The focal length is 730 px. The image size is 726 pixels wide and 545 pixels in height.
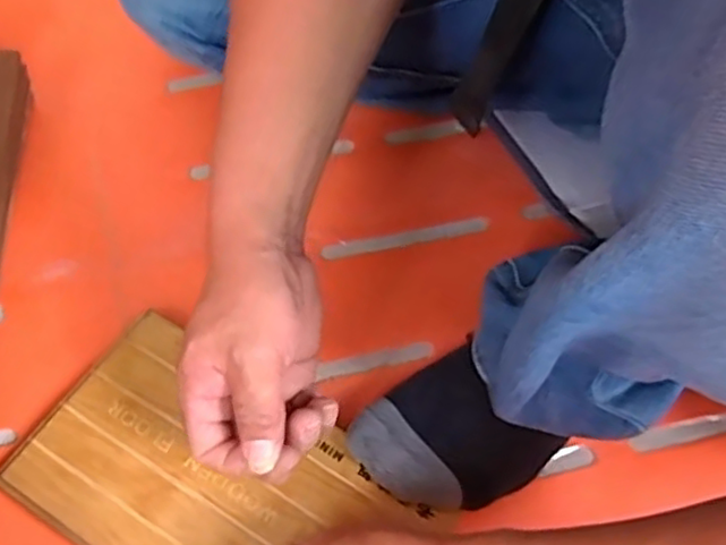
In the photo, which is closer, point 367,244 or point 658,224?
point 658,224

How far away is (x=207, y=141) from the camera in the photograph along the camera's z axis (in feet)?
2.06

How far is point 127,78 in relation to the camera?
2.181ft

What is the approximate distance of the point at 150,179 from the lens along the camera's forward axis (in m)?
0.60

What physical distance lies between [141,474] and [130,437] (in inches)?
1.04

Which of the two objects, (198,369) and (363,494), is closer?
(198,369)

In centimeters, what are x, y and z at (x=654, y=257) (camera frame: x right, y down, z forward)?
(7.2, -0.2, 19.7)

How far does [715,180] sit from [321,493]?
0.34 meters

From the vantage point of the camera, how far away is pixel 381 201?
595 mm

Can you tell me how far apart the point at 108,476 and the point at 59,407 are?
6.0 centimetres

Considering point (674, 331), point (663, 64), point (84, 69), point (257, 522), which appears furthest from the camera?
point (84, 69)

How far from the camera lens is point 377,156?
2.023 ft

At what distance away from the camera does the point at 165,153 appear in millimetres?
618

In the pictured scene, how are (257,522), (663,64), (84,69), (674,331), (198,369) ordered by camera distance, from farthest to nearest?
(84,69)
(257,522)
(198,369)
(674,331)
(663,64)

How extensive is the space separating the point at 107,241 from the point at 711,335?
0.47 metres

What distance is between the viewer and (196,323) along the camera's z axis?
366 millimetres

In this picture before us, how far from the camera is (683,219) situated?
175 millimetres

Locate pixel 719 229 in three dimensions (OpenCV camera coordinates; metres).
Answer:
(0.073, -0.008, 0.165)

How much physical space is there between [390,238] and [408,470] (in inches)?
8.03

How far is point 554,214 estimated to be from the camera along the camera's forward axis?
61.0 centimetres

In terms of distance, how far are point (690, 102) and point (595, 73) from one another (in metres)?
0.34

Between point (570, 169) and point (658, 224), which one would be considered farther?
point (570, 169)

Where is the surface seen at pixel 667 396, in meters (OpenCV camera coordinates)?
(0.179, 0.076, 0.455)
